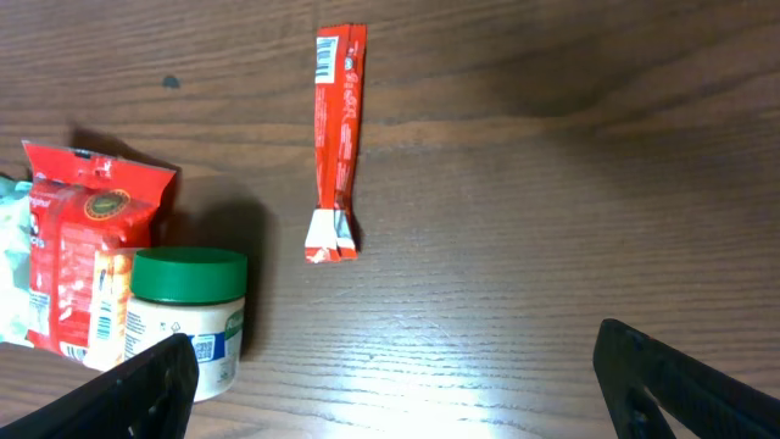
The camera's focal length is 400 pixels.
With pixel columns counted from the left edge, is the package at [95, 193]'s column minus the centre column positive or negative? Answer: negative
Moving the package only sideways to close the gap with the red packet at [332, 248], does it go left or right? Answer: right
